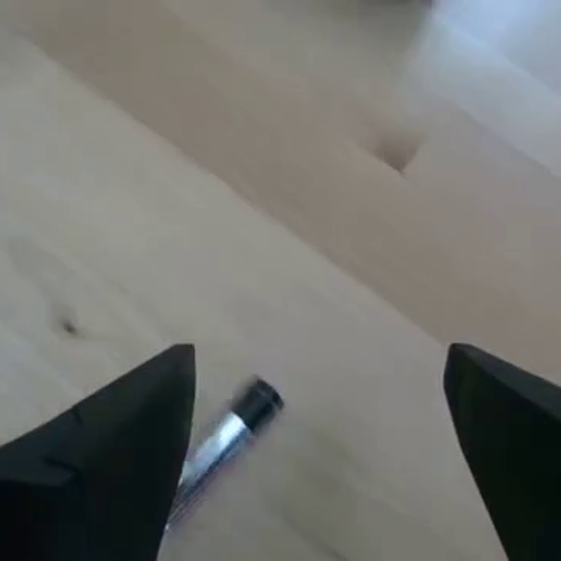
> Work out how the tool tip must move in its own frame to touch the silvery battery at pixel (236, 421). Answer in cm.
2.2 cm to the left / 2.9 cm down / 1.9 cm forward.
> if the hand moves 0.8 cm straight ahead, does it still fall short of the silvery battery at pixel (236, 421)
Yes.
